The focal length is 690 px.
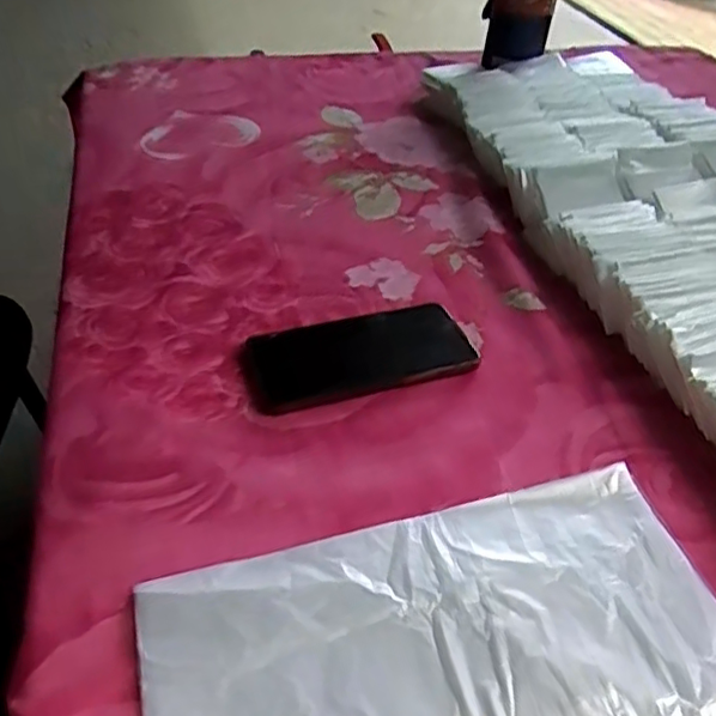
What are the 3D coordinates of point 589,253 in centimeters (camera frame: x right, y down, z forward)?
(18.5, -8.4, 55.2)

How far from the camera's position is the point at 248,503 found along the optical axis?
0.421m

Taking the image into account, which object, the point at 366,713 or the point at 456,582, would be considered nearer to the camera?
the point at 366,713

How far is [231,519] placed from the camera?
414 millimetres

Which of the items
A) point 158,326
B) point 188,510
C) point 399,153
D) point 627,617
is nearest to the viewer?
point 627,617

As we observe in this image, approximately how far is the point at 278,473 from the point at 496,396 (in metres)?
0.166

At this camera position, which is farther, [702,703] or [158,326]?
[158,326]

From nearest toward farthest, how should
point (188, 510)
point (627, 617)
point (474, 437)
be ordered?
1. point (627, 617)
2. point (188, 510)
3. point (474, 437)

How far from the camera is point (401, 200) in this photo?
0.664 metres

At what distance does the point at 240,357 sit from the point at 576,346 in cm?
25.7

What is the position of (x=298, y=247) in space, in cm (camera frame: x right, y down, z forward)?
(-5.2, -9.7, 60.8)

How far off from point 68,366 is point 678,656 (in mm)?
426

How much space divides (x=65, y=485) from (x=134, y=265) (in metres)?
0.222

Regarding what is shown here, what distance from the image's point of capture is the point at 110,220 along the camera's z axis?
2.062 feet

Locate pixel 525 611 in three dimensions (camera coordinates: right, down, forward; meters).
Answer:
(0.090, 0.136, 0.373)

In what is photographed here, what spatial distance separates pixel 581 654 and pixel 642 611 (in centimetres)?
4.5

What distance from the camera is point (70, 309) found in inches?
21.39

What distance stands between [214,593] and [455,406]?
209mm

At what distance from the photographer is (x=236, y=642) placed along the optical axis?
352 mm

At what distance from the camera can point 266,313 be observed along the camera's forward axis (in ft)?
1.793

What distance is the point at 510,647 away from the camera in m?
0.356

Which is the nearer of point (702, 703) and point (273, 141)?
point (702, 703)

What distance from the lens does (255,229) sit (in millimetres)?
624
